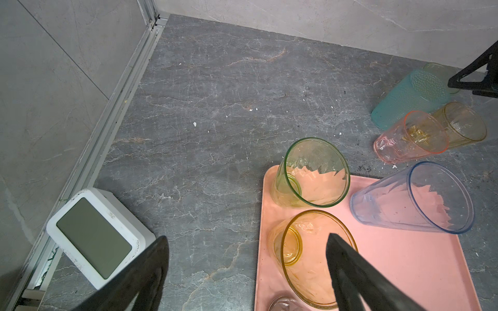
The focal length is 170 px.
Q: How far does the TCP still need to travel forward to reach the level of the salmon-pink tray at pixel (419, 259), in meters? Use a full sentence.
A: In the gripper's forward direction, the gap from the tips to the salmon-pink tray at pixel (419, 259) measures 0.133 meters.
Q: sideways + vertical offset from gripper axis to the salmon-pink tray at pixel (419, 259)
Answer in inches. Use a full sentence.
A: The in-plane displacement from the gripper axis to the salmon-pink tray at pixel (419, 259) amounts to 12.4 inches right and 9.0 inches down.
